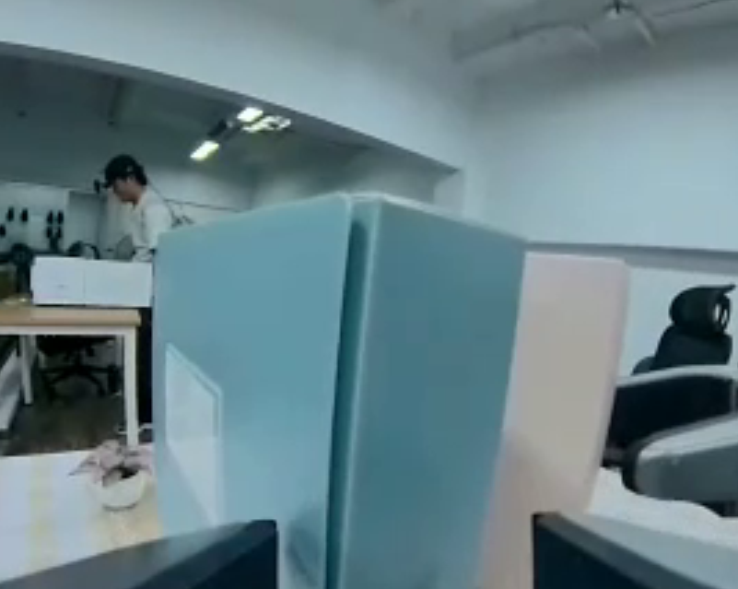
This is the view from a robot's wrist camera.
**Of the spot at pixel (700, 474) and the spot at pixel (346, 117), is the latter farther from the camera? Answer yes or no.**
yes

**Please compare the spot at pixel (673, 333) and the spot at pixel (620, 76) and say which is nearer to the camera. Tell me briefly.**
The spot at pixel (673, 333), I think.

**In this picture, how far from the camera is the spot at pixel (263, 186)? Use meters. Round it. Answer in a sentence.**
The camera is 6.9 m from the spot at pixel (263, 186).

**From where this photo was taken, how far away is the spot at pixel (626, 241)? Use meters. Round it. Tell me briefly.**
2.6 m.

